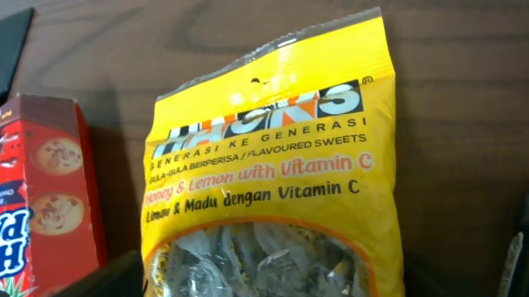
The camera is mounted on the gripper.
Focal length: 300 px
Q1. In this image, how far are the gripper's fingertips from the red box near x=37, y=235? A rough figure will do. Say it as you would aloud.
A1. Four inches.

Q2. In the gripper's camera frame: up or down to point at the packet near x=270, y=223?
A2. Up.

